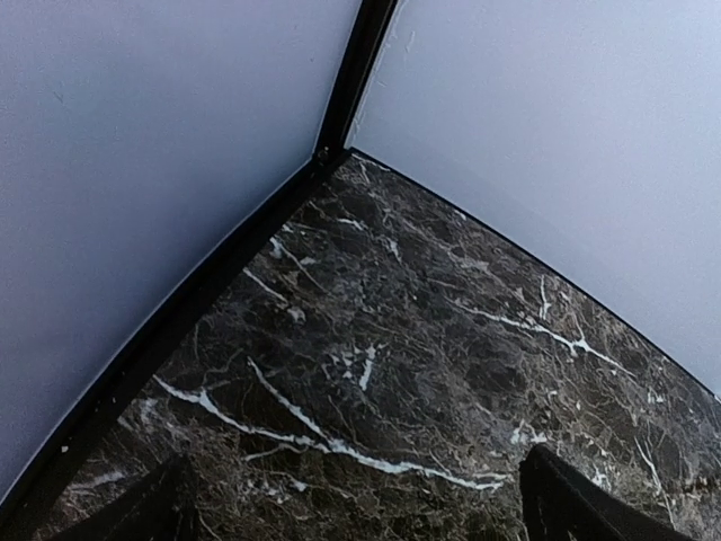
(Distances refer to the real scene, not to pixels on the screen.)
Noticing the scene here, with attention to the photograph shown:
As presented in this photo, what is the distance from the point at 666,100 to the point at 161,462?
21.84 inches

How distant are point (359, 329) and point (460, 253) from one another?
16.4 centimetres

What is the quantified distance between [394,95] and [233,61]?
259 millimetres

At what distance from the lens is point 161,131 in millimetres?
195

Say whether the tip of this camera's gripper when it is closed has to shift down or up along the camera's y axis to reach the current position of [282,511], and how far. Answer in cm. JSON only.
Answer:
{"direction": "down", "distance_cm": 10.3}

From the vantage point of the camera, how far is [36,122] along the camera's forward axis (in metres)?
0.111

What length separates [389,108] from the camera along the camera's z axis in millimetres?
446

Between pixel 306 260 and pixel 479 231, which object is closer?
pixel 306 260

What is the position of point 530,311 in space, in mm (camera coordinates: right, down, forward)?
(199, 44, 397)

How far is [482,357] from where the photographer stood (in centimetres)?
34.1

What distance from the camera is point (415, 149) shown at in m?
0.468

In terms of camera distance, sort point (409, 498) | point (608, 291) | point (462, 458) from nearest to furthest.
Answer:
point (409, 498), point (462, 458), point (608, 291)

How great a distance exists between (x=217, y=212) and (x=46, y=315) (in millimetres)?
177

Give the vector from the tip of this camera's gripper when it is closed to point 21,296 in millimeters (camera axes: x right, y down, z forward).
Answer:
(-163, -42, 49)

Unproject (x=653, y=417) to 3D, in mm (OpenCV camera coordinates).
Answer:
(383, 184, 360)

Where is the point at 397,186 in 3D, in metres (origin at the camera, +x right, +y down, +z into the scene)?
(0.055, -0.102, 0.453)

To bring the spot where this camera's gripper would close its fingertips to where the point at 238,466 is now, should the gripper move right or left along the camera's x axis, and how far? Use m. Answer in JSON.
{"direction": "left", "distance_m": 0.078}

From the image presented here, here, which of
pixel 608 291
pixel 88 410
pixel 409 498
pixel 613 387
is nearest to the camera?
pixel 88 410

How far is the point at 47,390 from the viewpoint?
0.182 meters

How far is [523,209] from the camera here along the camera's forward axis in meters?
0.450

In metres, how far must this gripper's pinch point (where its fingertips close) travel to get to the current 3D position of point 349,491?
0.177

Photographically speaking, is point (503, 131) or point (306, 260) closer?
point (306, 260)

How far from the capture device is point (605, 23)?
0.271m

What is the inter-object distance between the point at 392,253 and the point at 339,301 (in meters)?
0.086

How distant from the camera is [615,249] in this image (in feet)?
1.378

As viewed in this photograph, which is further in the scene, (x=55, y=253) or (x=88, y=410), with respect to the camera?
(x=88, y=410)

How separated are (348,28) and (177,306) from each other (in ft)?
1.068
